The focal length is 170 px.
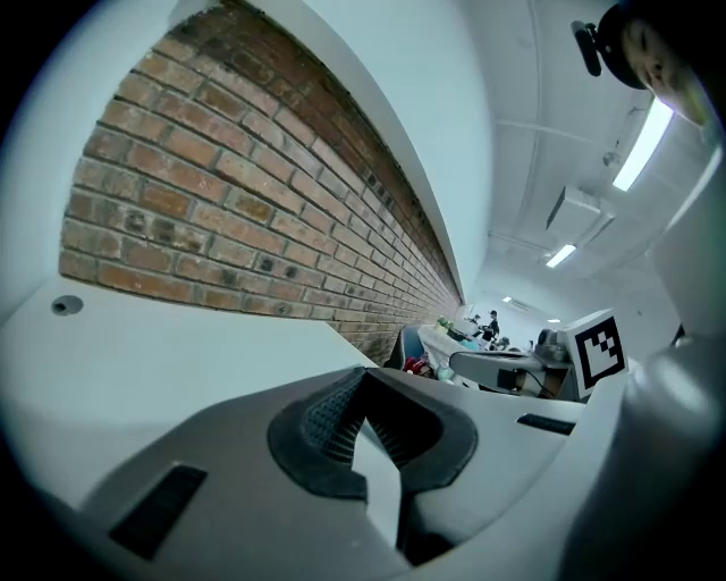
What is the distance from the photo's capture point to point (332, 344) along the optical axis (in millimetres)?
510

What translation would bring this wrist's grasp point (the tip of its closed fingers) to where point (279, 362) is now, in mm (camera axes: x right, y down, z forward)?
(-182, 103, 206)

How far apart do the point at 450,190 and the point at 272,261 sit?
898mm

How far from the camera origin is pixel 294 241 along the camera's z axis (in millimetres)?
458

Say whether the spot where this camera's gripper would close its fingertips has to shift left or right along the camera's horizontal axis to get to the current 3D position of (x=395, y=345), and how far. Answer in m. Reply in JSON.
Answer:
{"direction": "right", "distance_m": 0.169}

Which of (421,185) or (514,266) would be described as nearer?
(421,185)

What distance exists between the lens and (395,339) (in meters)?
1.38

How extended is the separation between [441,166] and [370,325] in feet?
2.86

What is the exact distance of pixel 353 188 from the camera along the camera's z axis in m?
0.53

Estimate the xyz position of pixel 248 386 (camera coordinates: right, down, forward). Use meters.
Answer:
(-0.183, 0.158, 0.220)

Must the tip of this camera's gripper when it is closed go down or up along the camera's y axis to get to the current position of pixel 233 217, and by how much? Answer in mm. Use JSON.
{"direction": "up", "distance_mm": 211}

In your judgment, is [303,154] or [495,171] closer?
[303,154]

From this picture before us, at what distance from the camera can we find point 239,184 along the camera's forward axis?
11.81 inches

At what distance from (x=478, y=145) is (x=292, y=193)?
1.39m

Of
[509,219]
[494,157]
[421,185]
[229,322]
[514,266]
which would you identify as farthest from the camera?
[514,266]

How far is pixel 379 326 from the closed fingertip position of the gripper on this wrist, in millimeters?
976

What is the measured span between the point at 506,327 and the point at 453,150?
5.65 meters

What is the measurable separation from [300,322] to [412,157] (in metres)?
0.69

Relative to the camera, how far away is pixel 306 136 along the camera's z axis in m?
0.35

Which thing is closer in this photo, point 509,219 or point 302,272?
point 302,272

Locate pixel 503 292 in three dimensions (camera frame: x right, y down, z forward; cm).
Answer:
(389.8, 15.4, 406.4)

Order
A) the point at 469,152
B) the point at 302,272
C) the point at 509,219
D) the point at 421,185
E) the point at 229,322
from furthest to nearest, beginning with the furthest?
1. the point at 509,219
2. the point at 469,152
3. the point at 421,185
4. the point at 302,272
5. the point at 229,322

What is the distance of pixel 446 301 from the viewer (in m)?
2.54

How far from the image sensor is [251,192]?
1.067 ft

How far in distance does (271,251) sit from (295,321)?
24.4cm

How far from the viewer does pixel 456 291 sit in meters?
2.92

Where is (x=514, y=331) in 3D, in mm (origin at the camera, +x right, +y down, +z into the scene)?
(4496, 1357, 4099)
